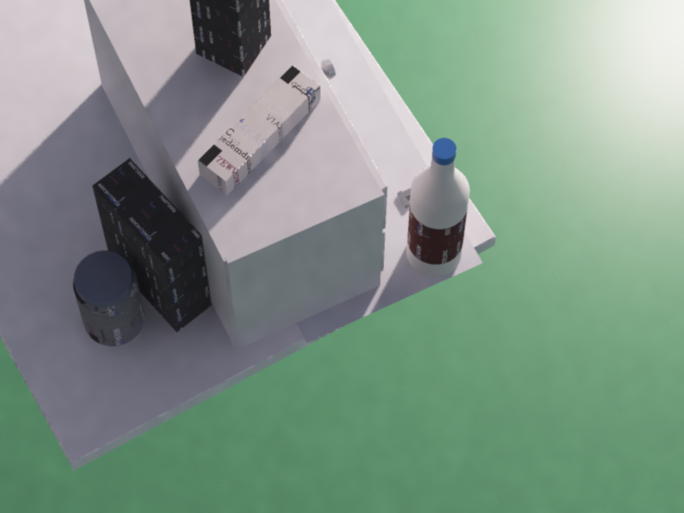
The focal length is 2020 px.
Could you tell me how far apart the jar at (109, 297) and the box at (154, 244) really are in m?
0.1
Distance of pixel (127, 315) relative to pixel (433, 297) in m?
0.9
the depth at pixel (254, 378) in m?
3.4
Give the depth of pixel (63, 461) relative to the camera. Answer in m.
3.3
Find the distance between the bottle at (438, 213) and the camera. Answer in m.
2.6
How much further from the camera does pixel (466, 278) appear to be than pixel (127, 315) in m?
0.8
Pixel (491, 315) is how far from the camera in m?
3.4
